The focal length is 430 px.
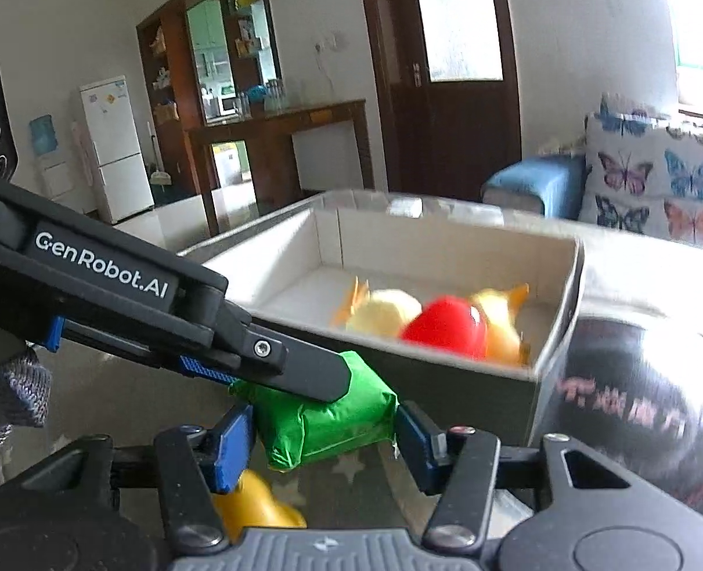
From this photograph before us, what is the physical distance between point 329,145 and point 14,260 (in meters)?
2.82

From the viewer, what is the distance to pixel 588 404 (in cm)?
25.4

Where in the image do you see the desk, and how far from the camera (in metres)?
(354, 488), 0.219 metres

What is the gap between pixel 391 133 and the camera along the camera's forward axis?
2.42m

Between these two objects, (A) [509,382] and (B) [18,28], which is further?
(B) [18,28]

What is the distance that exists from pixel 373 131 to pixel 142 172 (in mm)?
2513

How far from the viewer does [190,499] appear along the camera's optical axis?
64 mm

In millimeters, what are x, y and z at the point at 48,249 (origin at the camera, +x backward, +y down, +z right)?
(-75, -8, -64)

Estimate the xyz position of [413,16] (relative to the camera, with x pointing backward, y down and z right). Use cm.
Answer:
(-219.0, -159.1, 38.8)

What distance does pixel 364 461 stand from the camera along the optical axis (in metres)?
0.24

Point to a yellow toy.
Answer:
[257,503]

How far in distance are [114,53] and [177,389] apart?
4.73 metres

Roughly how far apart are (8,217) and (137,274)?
34mm

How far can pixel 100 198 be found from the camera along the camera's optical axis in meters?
3.66

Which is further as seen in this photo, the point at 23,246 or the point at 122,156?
the point at 122,156

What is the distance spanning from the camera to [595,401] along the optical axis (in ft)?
0.84

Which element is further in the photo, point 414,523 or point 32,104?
point 32,104

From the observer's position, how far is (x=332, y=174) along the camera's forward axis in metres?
2.85

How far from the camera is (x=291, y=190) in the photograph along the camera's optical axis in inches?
121.92
